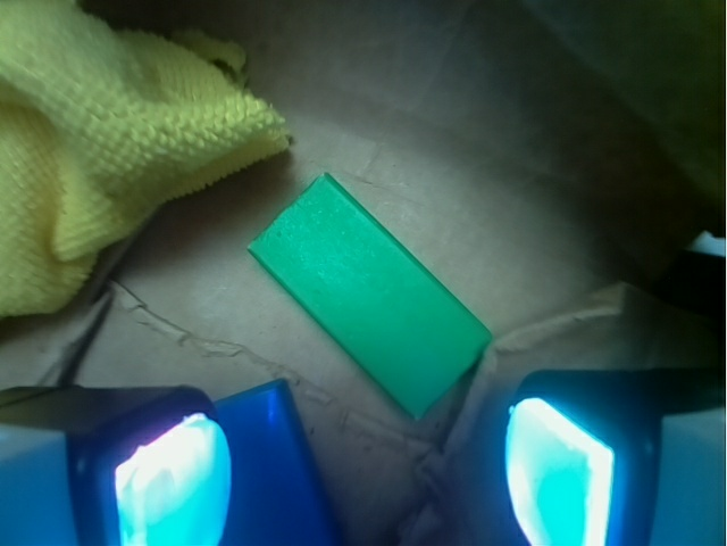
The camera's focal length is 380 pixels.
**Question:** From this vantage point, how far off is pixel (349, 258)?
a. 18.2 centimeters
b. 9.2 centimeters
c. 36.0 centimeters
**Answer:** b. 9.2 centimeters

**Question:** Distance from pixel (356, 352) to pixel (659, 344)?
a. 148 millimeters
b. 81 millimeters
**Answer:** b. 81 millimeters

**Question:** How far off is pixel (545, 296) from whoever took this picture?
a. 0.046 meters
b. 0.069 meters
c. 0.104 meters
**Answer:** c. 0.104 meters

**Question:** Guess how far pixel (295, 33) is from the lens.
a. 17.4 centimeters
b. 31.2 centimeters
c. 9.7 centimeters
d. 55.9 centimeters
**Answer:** c. 9.7 centimeters

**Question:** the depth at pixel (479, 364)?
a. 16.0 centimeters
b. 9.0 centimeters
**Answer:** b. 9.0 centimeters

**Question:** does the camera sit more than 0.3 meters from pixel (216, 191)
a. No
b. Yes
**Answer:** a. No

